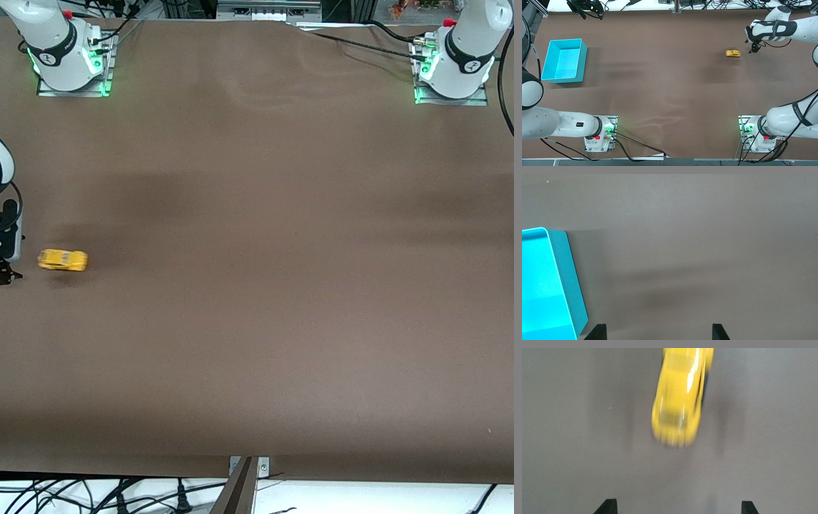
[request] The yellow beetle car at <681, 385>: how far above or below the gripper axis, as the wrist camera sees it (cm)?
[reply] up: 9.2
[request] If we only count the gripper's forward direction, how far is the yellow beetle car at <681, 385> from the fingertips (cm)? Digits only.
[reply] 0.5
